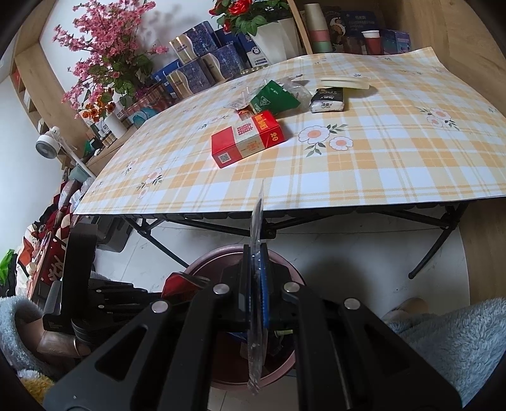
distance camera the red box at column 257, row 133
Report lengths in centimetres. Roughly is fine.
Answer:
Approx. 22 cm.
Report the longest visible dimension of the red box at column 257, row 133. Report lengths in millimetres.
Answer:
Approx. 86 mm.
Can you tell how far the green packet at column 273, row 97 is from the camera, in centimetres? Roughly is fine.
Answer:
Approx. 24 cm.
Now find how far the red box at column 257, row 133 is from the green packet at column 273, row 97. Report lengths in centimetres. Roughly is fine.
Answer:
Approx. 7 cm.
